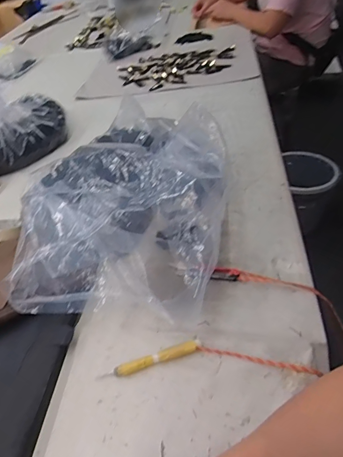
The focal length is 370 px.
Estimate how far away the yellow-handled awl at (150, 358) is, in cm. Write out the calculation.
Edge pixels: (99, 378), (200, 343)
True span ≈ 12.5 cm
Apparent span = √((200 − 99)² + (378 − 343)²) = 107 px
Depth = focal length × true span ÷ apparent span = 370 × 12.5 ÷ 107 = 43.2 cm
